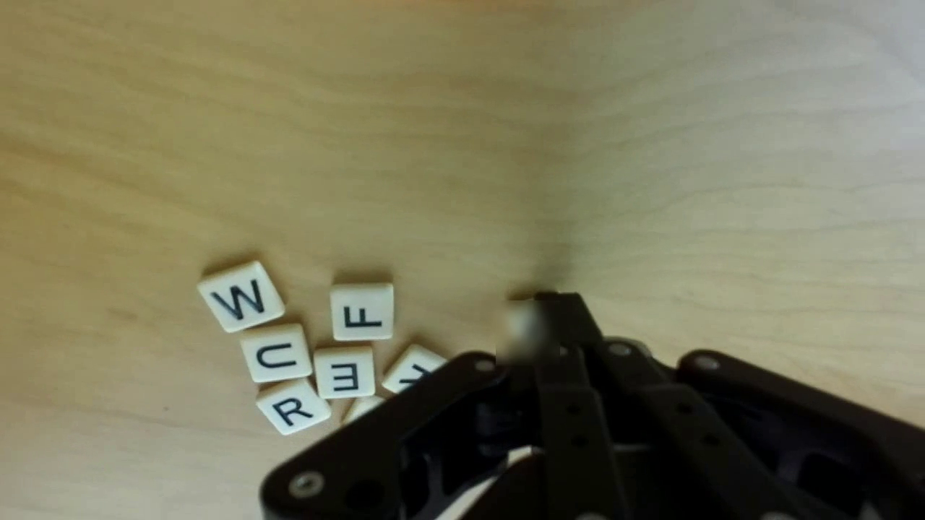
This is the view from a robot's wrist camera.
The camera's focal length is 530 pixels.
**What's the grasp width for the white tile at pixel <239, 293> (centimetres)? Roughly is fine. Tell me briefly.**
It measures about 2 centimeters.

